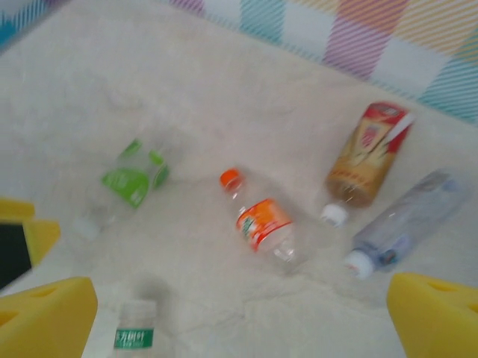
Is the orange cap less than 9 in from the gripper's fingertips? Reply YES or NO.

NO

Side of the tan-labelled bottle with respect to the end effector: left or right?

right

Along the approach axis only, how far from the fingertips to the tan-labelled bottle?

9.8 in

